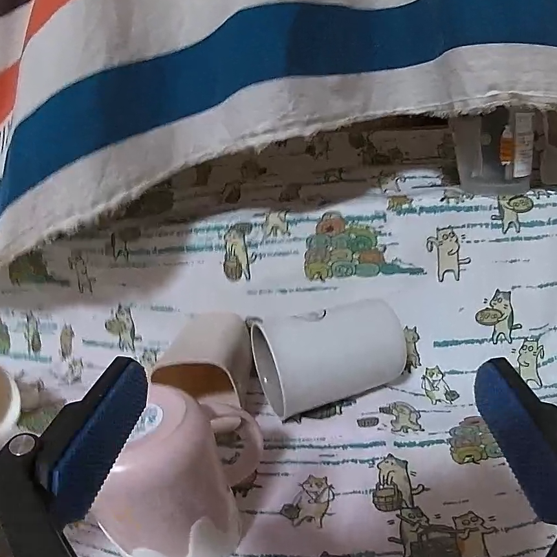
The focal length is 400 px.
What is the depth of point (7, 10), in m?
0.31
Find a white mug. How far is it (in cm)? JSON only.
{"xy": [317, 358], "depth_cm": 28.4}
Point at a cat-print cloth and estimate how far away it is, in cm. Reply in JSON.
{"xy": [389, 519], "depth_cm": 19.0}
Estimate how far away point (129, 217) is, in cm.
45.5
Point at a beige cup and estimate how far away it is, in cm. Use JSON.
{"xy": [209, 361], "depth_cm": 27.8}
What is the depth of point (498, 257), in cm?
34.8
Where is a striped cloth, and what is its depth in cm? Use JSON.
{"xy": [98, 2], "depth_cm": 25.5}
